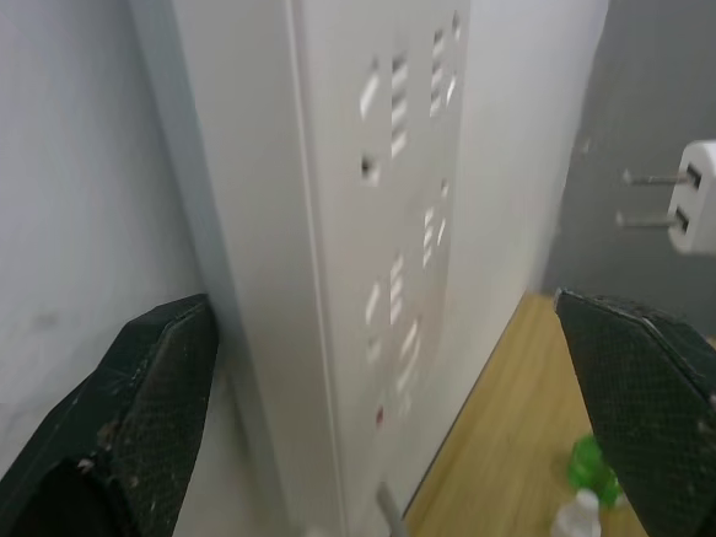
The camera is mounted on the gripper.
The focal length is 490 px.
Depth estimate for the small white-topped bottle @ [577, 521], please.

Approx. 28.8 centimetres

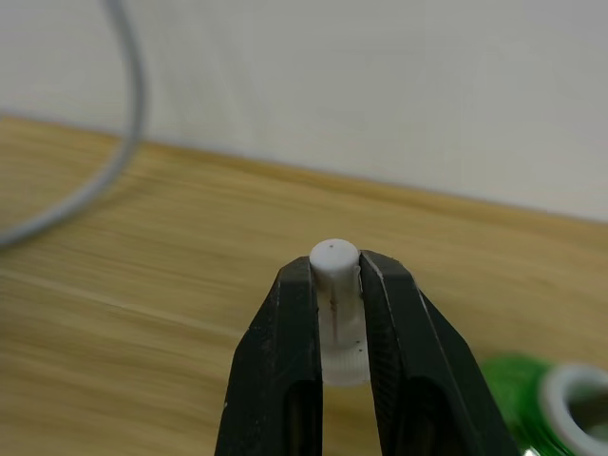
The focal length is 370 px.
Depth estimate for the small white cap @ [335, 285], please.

Approx. 9.8 centimetres

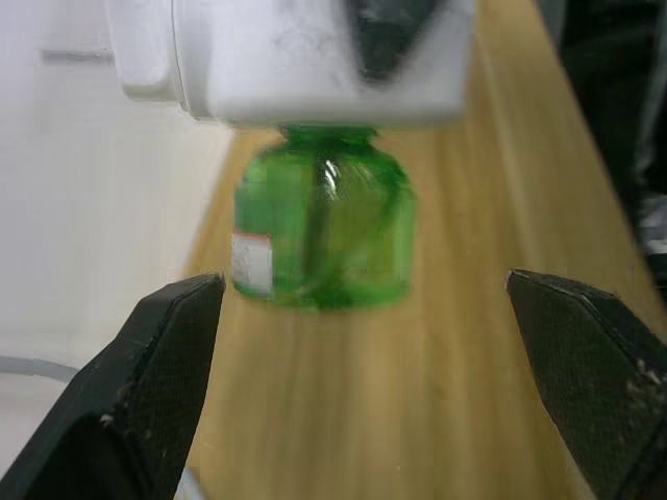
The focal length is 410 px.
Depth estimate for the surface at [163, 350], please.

Approx. 6.7 centimetres

